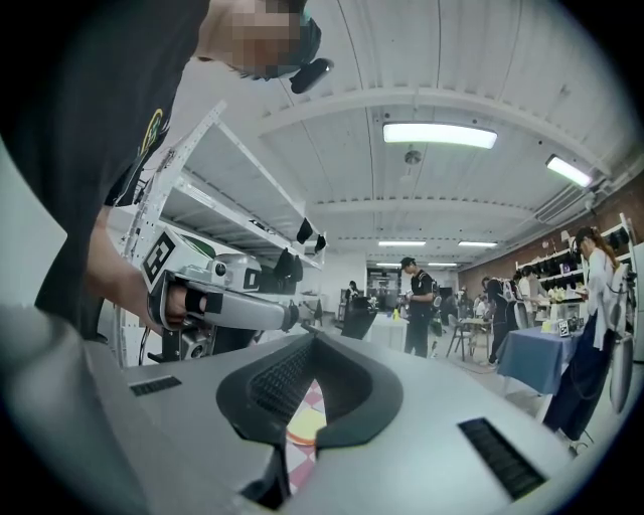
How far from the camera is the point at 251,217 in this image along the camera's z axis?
1.636 metres

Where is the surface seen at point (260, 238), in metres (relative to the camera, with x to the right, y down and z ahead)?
(-0.480, -0.141, 1.145)

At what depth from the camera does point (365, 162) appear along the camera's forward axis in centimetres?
192.3

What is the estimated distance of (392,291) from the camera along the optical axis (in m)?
4.753

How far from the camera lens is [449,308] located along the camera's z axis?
480.3 centimetres

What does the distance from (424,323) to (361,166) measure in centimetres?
240.0

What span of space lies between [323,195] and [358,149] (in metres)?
1.225

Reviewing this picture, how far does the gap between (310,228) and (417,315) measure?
1.833m

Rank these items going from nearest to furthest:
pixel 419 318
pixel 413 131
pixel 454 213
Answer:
pixel 413 131
pixel 419 318
pixel 454 213

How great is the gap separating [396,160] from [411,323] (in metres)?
2.292

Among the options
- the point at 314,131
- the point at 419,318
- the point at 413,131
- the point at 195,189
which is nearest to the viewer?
the point at 195,189

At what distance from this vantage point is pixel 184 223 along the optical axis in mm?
900

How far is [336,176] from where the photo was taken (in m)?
2.295

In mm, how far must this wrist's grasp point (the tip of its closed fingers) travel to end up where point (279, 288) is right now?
1494

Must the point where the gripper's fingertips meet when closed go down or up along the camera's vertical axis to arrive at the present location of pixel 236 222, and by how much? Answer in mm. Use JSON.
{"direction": "up", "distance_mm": 245}

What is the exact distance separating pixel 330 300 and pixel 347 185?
3991 mm

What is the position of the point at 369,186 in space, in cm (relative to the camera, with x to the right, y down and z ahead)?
(83.1, -120.6, 241.4)

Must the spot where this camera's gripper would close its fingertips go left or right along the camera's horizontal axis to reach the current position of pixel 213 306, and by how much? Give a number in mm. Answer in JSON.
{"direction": "left", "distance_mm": 94}

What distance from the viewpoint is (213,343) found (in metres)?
0.162

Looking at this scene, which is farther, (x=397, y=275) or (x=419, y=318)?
(x=397, y=275)

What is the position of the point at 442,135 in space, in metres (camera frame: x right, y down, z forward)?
(1.125, -1.133, 0.964)

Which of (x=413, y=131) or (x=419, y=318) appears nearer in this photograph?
(x=413, y=131)

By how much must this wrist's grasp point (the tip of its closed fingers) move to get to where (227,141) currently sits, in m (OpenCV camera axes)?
(-0.529, -0.718, 0.564)

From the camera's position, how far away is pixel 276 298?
3.710 feet

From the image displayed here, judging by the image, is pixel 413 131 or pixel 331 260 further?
pixel 331 260

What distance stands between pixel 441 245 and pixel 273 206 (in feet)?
16.992

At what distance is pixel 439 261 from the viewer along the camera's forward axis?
186.64 inches
